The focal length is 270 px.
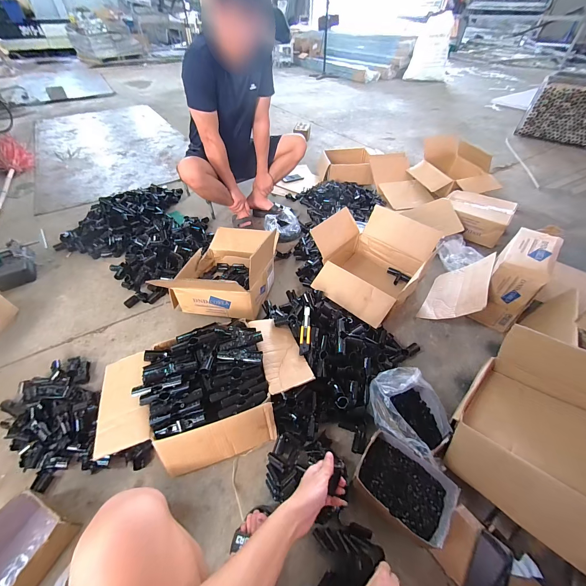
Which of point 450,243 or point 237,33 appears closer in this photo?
point 237,33

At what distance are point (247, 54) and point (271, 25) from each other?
0.148 m

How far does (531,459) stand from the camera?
71.9 cm

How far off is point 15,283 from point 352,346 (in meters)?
1.487

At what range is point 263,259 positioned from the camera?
100.3cm

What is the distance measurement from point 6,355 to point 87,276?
1.380ft

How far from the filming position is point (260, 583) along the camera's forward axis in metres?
0.364

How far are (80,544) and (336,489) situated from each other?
1.353ft

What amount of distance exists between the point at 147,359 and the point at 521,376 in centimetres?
118.1

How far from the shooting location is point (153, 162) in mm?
2194

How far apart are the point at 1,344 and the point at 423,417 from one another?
1496mm

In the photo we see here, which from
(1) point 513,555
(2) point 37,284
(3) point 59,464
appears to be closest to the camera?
(1) point 513,555

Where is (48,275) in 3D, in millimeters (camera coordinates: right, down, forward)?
(-1175, -85, 1267)

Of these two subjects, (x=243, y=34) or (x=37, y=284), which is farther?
(x=37, y=284)

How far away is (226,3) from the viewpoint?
942 mm

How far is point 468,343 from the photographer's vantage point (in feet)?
3.405

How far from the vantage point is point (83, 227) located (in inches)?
55.81

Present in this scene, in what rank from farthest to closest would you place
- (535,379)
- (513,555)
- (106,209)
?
(106,209) > (535,379) > (513,555)

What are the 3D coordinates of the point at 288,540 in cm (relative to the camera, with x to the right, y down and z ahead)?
(-0.8, 38.4, 42.2)

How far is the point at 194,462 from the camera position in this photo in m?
0.714

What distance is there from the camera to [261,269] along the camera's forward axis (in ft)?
3.337

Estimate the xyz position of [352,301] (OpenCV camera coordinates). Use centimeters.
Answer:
(22.6, 3.0, 102.9)
